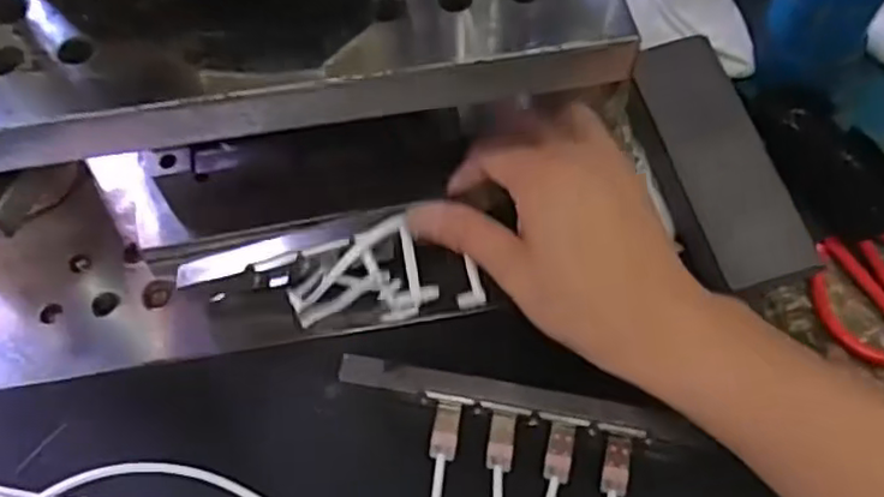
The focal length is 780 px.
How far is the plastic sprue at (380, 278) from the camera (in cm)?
39.8
